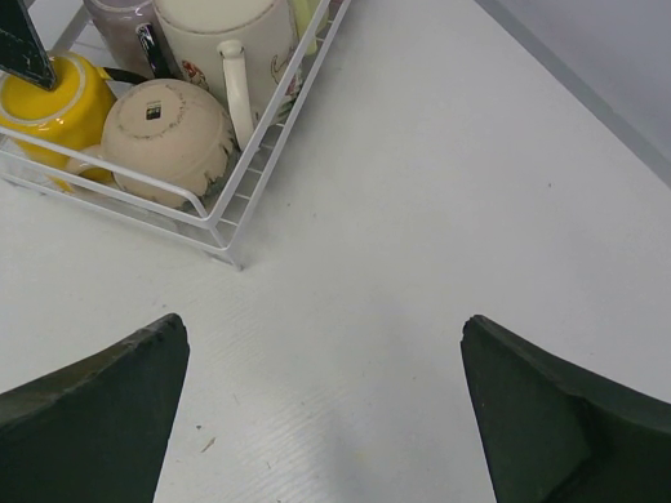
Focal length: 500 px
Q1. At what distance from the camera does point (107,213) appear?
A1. 449 mm

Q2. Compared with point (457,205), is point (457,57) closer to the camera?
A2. no

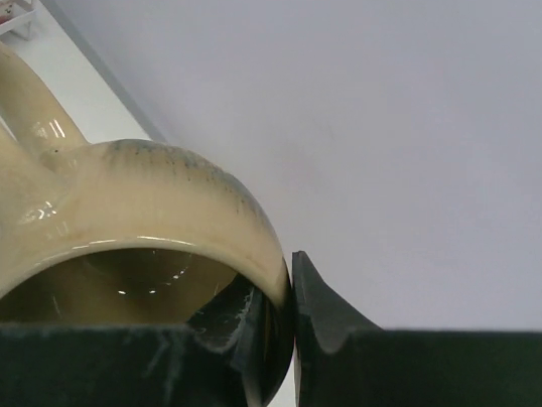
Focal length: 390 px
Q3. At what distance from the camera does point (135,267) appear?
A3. 168 mm

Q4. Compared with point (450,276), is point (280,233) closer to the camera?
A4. no

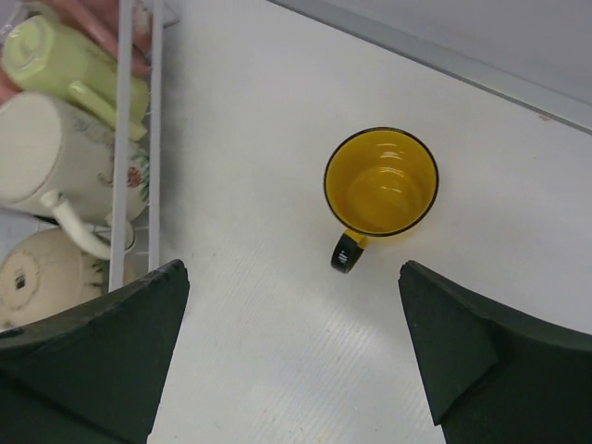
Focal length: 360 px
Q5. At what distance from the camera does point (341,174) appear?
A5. 324 mm

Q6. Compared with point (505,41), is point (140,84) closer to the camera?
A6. no

